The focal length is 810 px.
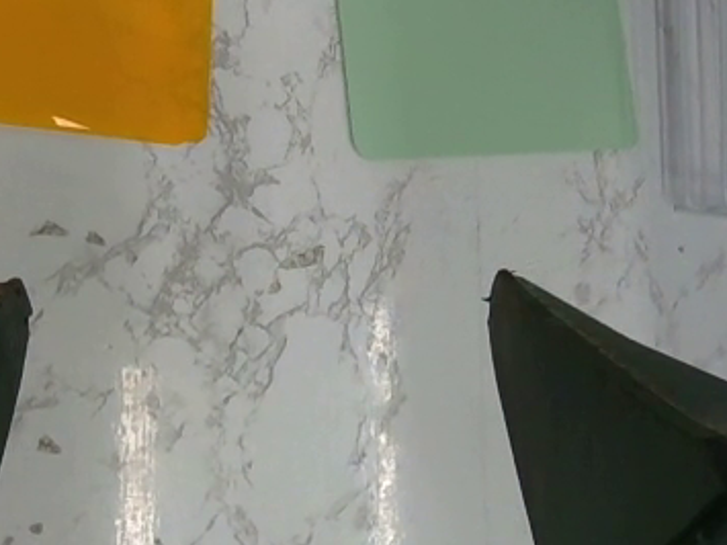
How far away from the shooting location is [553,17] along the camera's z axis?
1.649 feet

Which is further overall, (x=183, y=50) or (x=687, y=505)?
(x=183, y=50)

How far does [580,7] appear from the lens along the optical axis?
0.515 meters

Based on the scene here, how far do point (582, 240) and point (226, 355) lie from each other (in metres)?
0.244

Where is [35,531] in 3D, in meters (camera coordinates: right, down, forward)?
(-0.137, 0.108, 0.331)

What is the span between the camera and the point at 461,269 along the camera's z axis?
45.8 centimetres

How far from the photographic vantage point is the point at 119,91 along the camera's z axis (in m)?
0.351

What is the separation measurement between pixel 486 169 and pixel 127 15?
221mm

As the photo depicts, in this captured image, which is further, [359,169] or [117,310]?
[359,169]

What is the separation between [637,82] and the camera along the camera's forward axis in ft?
1.782

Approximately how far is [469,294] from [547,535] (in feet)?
1.105

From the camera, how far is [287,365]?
15.67 inches

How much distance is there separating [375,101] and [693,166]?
26.0 cm

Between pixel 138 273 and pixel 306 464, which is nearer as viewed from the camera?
pixel 138 273

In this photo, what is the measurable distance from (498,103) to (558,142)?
50mm

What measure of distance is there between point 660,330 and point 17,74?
0.421 m

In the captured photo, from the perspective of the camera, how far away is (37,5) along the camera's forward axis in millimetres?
330

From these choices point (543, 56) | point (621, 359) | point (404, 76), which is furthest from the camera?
point (543, 56)

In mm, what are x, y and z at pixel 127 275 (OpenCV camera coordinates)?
(-106, 1, 353)

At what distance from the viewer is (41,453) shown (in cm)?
33.2

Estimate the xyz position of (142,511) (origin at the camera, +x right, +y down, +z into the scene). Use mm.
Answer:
(-98, 105, 357)

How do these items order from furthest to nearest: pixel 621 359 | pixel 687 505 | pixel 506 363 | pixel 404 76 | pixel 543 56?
pixel 543 56, pixel 404 76, pixel 506 363, pixel 621 359, pixel 687 505

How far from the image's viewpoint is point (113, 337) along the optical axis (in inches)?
13.76
